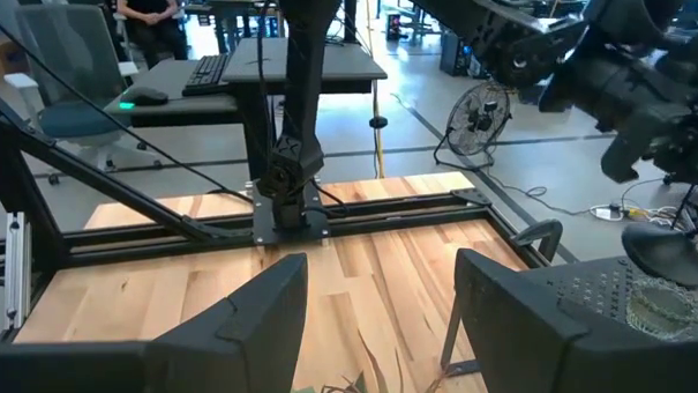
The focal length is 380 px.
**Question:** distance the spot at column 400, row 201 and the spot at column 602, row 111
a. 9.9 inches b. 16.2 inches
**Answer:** b.

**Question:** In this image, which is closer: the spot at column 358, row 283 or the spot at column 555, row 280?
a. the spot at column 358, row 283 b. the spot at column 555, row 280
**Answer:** b.

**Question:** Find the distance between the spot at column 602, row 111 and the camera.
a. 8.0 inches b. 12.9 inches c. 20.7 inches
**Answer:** b.

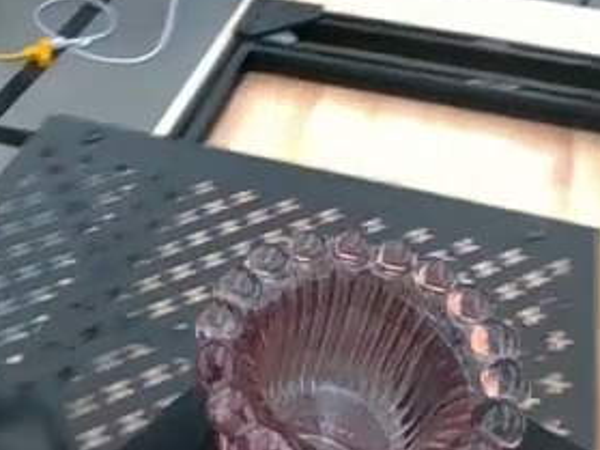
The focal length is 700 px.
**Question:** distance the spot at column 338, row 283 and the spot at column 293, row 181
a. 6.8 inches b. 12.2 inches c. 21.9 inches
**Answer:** a.

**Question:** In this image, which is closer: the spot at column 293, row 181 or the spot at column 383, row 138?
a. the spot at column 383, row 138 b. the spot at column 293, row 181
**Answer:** b.

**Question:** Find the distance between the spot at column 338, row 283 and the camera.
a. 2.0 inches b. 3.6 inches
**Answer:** b.

